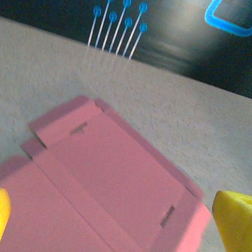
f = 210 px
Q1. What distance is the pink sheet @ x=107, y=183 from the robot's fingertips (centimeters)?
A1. Looks like 22.3 cm.

